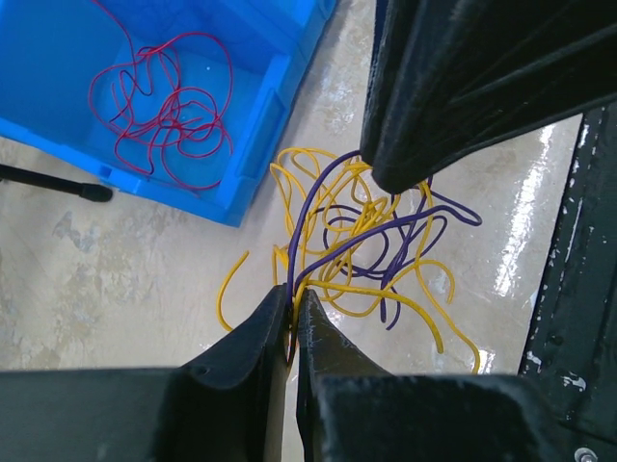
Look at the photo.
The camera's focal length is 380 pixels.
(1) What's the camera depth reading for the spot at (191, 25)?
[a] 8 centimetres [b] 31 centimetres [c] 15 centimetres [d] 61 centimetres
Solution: b
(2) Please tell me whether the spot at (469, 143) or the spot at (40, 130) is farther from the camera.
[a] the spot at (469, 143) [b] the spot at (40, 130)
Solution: b
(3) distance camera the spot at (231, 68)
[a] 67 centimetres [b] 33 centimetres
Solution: b
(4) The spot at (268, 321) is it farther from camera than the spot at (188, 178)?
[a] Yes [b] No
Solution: b
